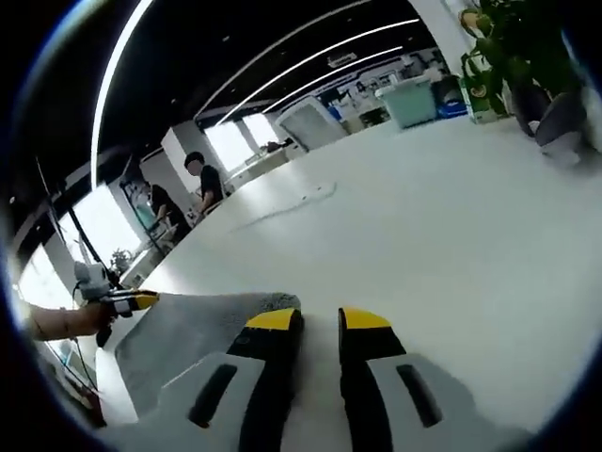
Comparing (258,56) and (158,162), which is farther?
(158,162)

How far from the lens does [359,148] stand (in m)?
0.517

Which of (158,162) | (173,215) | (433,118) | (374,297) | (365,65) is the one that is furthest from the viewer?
(365,65)

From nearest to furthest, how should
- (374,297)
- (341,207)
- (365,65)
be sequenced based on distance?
(374,297) → (341,207) → (365,65)

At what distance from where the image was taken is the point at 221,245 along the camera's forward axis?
1.292 feet

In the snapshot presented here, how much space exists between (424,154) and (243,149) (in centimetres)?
575.1

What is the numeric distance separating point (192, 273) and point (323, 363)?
34.6 cm

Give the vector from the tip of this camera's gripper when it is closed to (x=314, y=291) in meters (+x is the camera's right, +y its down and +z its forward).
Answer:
(-0.009, 0.005, 0.034)

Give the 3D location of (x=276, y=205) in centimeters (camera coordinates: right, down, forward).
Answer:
(-7.9, -3.0, 42.8)

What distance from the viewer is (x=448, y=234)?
0.135 m

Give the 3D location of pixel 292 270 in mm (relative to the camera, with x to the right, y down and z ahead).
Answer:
(-21, 53, 202)

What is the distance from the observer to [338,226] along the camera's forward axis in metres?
0.232

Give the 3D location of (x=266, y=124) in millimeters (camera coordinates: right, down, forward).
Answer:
(-1490, -3092, 5874)

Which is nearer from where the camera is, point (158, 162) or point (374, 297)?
point (374, 297)

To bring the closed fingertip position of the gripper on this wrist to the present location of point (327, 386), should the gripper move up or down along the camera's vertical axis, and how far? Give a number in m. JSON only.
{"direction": "down", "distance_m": 0.040}

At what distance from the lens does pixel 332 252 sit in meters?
0.195

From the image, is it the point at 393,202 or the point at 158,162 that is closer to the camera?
the point at 393,202

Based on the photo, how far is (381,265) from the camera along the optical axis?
15.0 cm

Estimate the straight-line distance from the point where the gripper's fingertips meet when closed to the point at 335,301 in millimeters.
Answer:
16

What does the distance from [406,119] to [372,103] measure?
2.519 metres

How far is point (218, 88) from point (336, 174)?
14.237 feet

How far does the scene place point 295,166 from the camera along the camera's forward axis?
748 mm

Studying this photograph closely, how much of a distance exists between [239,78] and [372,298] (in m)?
4.761

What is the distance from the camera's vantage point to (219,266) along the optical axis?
301 millimetres

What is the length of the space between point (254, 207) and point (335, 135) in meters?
0.705

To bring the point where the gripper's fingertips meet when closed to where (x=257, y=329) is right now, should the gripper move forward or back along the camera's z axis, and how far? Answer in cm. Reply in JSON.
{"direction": "back", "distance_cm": 4.7}

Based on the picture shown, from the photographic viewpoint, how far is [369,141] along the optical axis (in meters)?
0.537
